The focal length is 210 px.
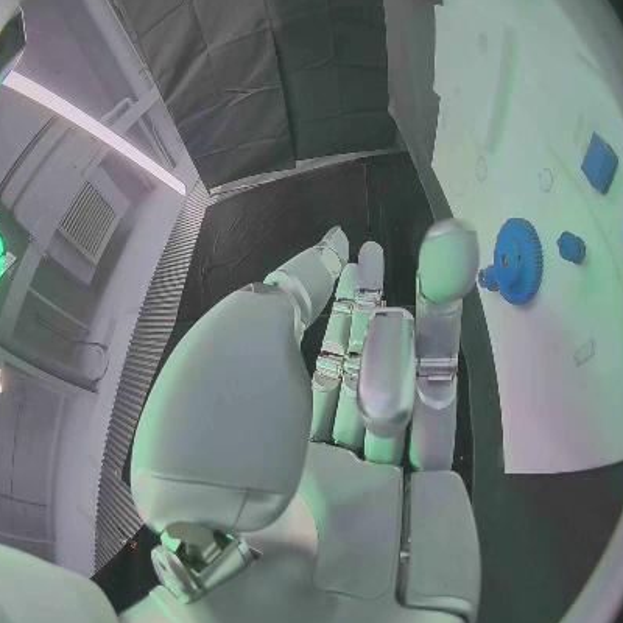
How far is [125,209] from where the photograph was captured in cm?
131.6

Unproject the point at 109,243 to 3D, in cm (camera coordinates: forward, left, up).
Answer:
(147.9, 200.4, 57.3)

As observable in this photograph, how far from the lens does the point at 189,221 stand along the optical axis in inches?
52.01

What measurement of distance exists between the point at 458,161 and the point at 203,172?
4.646 feet

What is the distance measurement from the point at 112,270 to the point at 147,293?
69.7cm

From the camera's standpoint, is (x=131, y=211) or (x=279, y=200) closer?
(x=279, y=200)

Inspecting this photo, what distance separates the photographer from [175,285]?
42.60 inches

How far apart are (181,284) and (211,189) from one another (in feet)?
2.29

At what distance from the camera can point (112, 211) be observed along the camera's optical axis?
120.7cm

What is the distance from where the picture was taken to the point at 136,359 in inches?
37.12

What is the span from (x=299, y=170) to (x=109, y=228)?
62.55 inches

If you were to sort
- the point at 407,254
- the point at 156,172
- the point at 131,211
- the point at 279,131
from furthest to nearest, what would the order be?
the point at 131,211 → the point at 156,172 → the point at 279,131 → the point at 407,254

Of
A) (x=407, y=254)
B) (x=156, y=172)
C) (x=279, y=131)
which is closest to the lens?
(x=407, y=254)

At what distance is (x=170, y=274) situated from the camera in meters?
1.14

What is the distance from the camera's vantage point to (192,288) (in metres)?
1.03

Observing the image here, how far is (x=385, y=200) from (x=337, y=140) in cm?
42.3

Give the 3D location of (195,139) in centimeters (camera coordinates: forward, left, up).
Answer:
(96.3, 65.4, 81.3)

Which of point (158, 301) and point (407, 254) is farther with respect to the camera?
point (158, 301)

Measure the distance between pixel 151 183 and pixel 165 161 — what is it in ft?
1.33

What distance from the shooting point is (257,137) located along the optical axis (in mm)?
1012

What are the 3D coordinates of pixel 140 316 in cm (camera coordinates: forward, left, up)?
(106.7, 107.4, -2.0)

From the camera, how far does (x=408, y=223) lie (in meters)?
0.83

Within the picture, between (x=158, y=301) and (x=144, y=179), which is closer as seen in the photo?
(x=158, y=301)
